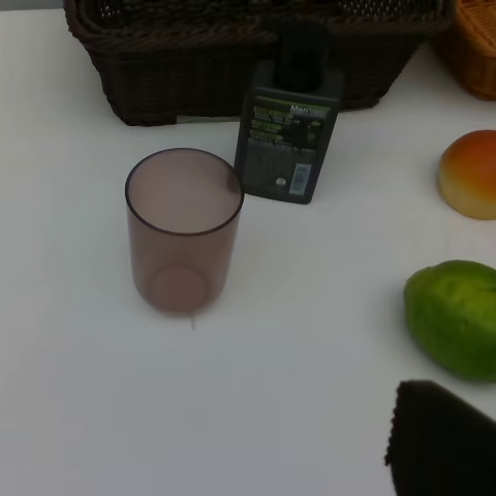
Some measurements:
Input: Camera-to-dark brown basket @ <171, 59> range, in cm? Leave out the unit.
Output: 46.5
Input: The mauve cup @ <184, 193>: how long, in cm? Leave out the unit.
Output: 10.6
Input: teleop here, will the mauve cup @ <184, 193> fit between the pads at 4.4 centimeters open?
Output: no
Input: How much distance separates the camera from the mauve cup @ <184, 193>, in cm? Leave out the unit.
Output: 38.9
